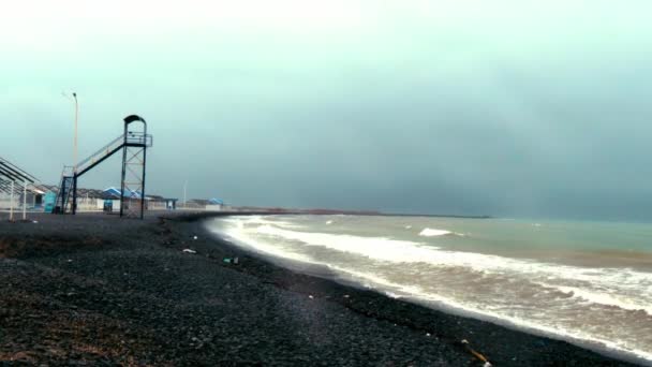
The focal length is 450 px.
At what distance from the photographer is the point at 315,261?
21.7 m

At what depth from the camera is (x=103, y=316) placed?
6.94 m

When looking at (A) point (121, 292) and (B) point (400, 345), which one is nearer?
(B) point (400, 345)

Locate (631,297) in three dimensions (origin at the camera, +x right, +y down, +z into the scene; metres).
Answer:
(9.52, 3.56, 14.17)

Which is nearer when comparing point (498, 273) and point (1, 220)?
point (498, 273)

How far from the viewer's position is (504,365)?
290 inches

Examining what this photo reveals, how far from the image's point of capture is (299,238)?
123 ft

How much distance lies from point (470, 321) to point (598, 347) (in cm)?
252

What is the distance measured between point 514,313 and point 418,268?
826 cm

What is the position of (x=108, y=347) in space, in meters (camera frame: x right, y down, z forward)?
(-2.59, 1.95, 5.42)

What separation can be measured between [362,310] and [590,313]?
20.5ft

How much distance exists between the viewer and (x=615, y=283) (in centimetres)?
1734

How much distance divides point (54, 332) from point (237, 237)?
97.9 ft

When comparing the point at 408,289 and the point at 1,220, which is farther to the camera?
the point at 1,220

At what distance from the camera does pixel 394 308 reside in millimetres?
11141

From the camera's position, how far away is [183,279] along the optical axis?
1206cm

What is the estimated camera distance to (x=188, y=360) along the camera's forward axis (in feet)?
18.9

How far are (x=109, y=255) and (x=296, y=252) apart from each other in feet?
39.8

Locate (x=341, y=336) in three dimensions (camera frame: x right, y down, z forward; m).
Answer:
(0.27, 2.68, 7.96)

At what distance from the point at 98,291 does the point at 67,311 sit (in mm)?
2191

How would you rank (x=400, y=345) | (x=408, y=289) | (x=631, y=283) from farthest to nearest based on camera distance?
(x=631, y=283)
(x=408, y=289)
(x=400, y=345)

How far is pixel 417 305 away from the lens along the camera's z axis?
1192 centimetres

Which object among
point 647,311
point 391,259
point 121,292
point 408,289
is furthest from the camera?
point 391,259
